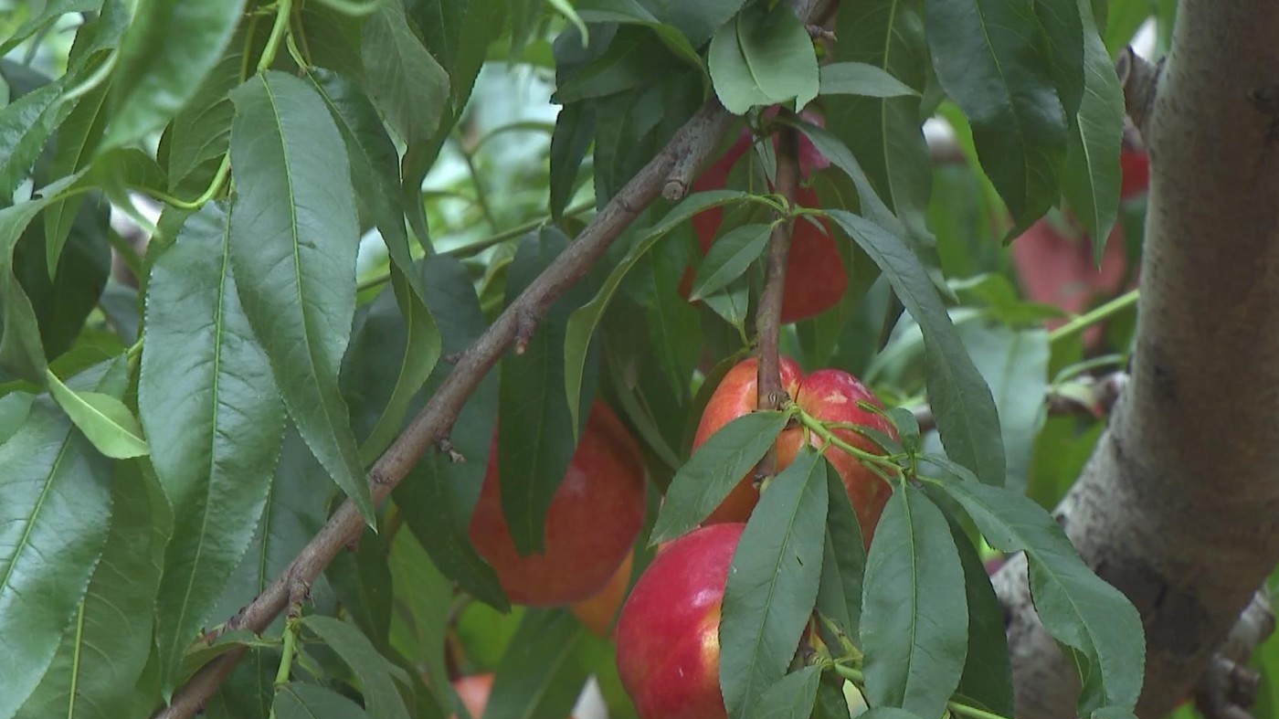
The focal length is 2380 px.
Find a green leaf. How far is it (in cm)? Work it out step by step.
Pixel: (204, 423)
Edges: (168, 682), (204, 208)
Size in pixels = √((204 - 168)² + (682 - 208)²) = 475 px
Actual size ≈ 12.1 cm
Depth = focal length × actual size / size in pixels = 2380 × 12.1 / 475 = 60.6 cm
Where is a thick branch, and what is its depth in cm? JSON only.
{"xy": [446, 410], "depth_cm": 69.6}
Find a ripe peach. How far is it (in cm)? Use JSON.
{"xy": [680, 642], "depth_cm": 70.2}
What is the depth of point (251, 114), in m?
0.61
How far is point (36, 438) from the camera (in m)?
0.62
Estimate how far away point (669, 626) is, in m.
0.70
